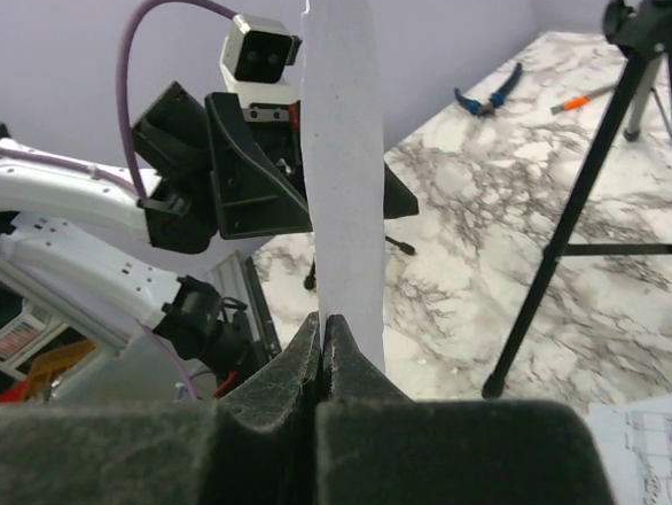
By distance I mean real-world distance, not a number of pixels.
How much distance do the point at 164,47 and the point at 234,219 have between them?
1.735 feet

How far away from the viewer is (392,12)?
785 mm

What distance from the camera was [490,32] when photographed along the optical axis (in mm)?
854

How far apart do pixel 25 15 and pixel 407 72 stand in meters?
0.599

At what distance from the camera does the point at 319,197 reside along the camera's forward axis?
13.2 centimetres

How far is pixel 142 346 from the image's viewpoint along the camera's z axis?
85.7 cm

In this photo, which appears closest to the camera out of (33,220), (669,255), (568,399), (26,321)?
(568,399)

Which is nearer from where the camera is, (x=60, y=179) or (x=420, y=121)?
(x=60, y=179)

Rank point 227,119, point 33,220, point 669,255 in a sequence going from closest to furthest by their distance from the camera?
1. point 227,119
2. point 669,255
3. point 33,220

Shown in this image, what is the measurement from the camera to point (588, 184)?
0.305 metres

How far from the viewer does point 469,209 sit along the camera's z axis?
0.620 m

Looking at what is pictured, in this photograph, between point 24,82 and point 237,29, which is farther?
point 24,82

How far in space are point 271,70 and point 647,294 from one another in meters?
0.388

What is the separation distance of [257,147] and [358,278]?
0.181 metres

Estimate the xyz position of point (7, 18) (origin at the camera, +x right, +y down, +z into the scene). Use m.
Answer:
(-0.450, -0.320, 0.631)

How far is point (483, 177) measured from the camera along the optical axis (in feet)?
2.138

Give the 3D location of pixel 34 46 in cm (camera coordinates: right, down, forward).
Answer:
(-42.8, -29.3, 65.1)

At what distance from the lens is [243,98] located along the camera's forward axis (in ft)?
1.128

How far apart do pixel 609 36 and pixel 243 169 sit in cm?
25.3

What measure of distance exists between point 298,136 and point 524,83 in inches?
22.32

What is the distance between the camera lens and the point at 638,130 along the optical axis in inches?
20.59

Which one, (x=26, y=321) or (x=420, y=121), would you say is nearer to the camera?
(x=420, y=121)

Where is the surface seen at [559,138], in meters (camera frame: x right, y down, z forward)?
(0.312, -0.160, 0.620)
